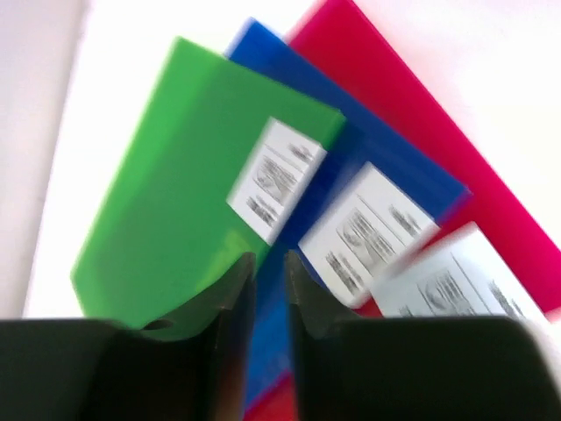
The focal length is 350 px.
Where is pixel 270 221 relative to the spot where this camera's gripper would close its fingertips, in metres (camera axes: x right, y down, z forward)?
(-0.002, -0.014, 0.076)

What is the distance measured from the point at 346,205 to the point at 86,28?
0.47m

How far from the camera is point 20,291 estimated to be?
0.48m

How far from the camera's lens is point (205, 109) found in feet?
0.97

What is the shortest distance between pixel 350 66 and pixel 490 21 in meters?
0.09

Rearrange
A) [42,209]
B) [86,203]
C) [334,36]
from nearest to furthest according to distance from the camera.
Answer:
1. [334,36]
2. [86,203]
3. [42,209]

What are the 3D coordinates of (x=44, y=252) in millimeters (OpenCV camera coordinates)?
(-331, 54, 477)

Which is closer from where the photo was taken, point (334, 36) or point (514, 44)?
point (514, 44)

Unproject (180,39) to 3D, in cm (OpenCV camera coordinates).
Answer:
(-10.6, -18.0, 35.5)

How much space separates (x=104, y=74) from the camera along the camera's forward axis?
1.423 feet

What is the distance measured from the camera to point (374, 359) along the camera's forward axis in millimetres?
31

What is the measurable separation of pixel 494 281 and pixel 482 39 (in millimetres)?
148

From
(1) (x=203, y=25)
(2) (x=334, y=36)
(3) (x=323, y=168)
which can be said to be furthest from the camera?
(1) (x=203, y=25)

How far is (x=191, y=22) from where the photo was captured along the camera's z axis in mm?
356

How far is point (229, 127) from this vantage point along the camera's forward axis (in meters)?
0.27

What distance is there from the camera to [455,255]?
0.18m

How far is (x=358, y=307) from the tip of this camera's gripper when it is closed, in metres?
0.08

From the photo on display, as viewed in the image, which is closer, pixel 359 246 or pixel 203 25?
pixel 359 246

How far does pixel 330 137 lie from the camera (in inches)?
8.22

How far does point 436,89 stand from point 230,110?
151mm

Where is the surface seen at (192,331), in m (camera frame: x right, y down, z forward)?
(-0.017, 0.023, 0.067)

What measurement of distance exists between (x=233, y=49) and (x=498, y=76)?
8.15 inches

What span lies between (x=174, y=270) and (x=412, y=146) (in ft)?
0.67

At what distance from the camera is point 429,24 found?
229 millimetres

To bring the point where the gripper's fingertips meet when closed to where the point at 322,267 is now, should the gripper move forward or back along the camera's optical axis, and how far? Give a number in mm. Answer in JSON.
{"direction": "forward", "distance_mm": 61}

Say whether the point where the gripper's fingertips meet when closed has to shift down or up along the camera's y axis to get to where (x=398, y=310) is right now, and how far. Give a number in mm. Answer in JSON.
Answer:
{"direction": "down", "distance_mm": 36}

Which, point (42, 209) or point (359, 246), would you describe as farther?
point (42, 209)
